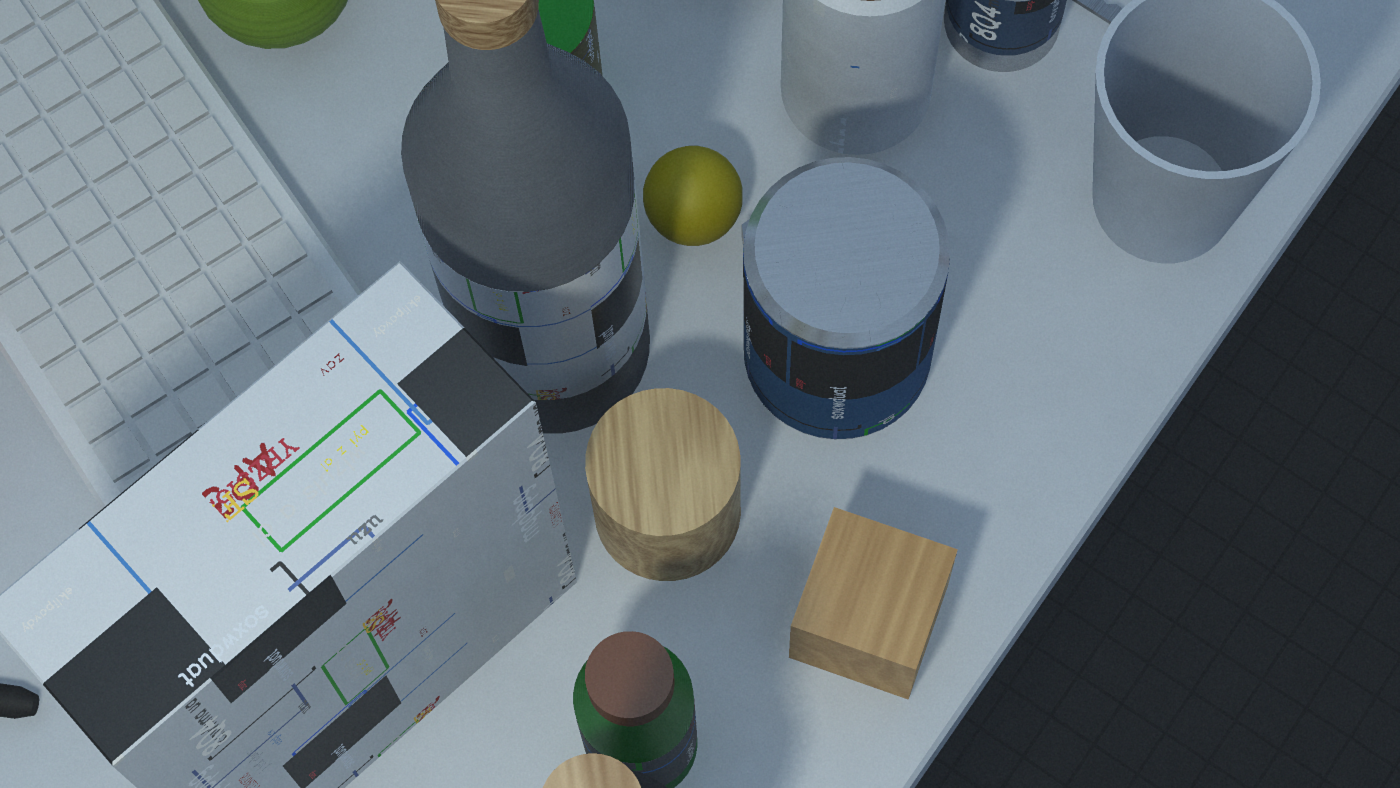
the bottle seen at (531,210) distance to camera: 847 millimetres
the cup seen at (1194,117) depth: 1052 millimetres
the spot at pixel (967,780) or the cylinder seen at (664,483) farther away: the spot at pixel (967,780)
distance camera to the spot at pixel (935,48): 1018 millimetres
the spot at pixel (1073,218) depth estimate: 1062 millimetres
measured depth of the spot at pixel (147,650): 792 millimetres
